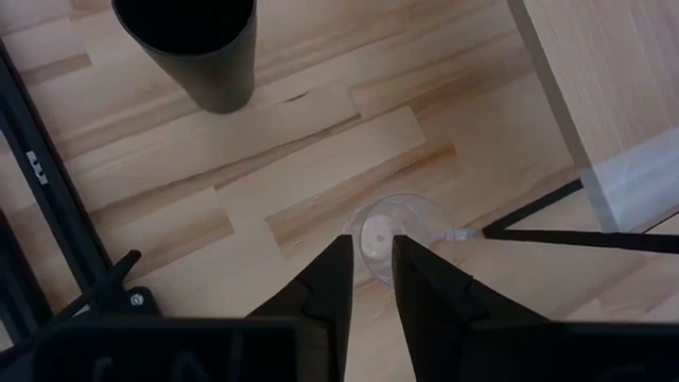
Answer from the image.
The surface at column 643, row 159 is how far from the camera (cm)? 21.6 centimetres
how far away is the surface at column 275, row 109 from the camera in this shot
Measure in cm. 32.4 centimetres
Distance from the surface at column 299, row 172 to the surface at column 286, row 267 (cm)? 8.9 centimetres
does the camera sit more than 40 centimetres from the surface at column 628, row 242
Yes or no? No
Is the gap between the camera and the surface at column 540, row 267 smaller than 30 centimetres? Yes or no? No
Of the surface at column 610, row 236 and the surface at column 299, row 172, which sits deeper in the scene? The surface at column 299, row 172
